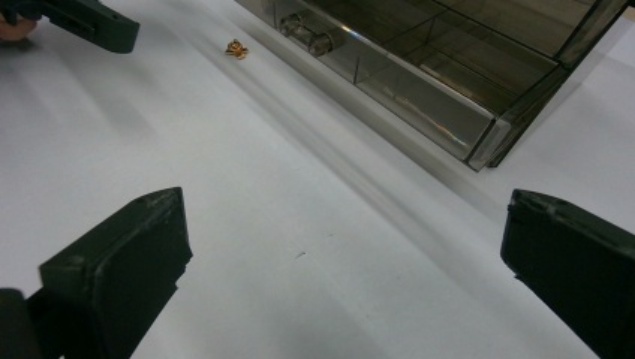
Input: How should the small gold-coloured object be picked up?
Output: Gently, with a light pinch.
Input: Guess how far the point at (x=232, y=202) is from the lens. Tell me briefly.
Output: Roughly 177 mm from the viewpoint.
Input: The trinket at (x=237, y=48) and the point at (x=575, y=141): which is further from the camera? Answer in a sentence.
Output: The trinket at (x=237, y=48) is deeper.
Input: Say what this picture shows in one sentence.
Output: A robot gripper's dark jaws are over a white surface, with a small gold-coloured object and a clear, smoky plastic drawer unit beyond them.
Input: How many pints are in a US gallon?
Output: Eight pints.
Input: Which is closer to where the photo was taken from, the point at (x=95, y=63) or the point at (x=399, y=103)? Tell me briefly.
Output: The point at (x=399, y=103).
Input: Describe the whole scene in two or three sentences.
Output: The view looks down on a white surface between two dark gripper jaws. A transparent, smoky plastic container with a drawer sits at the upper right, and a small gold-coloured object lies near it. At the upper left, part of another dark tool and what looks like a fingertip can be seen.
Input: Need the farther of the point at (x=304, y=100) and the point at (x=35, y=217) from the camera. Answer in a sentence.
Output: That's the point at (x=304, y=100).
